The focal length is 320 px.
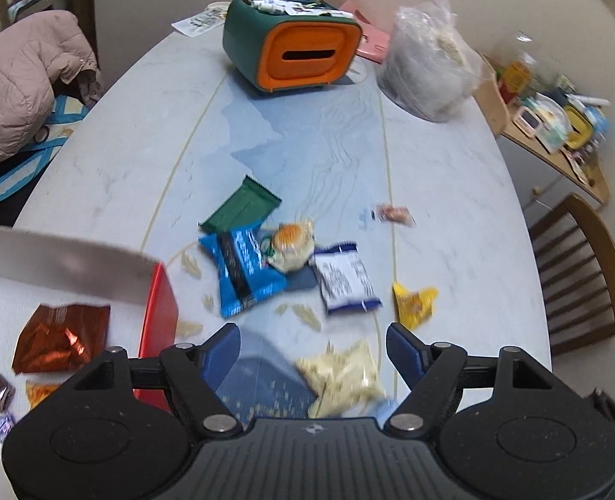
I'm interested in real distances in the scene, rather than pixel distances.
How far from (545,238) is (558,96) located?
18.41 inches

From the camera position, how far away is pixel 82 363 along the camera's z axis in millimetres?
194

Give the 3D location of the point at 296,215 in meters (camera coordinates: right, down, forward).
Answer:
(-0.014, -0.040, 0.373)

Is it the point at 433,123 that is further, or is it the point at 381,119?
the point at 433,123

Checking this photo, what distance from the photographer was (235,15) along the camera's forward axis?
1.239 ft

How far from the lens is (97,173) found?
0.326m

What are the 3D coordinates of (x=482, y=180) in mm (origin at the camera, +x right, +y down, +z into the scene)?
(328, -132, 526)

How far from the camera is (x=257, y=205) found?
353 mm

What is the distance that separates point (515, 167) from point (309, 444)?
2.944 ft

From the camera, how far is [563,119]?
24.21 inches

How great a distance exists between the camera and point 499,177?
1.811ft

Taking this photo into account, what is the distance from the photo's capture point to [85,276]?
223mm

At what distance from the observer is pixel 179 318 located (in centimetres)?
28.2

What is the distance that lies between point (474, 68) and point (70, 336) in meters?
0.726

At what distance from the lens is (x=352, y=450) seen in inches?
1.96

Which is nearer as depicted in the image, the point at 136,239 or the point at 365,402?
the point at 365,402

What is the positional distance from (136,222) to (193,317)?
125mm

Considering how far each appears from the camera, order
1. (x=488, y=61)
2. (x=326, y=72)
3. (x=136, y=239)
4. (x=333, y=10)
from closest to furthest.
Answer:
(x=136, y=239), (x=333, y=10), (x=326, y=72), (x=488, y=61)

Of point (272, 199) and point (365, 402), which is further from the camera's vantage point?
point (272, 199)

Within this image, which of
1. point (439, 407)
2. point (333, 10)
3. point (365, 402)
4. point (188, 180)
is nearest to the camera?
point (439, 407)

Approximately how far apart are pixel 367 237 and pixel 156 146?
0.970 ft

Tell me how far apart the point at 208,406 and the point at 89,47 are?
1.016 m

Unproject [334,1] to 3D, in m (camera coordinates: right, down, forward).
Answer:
(0.072, -0.700, 0.693)
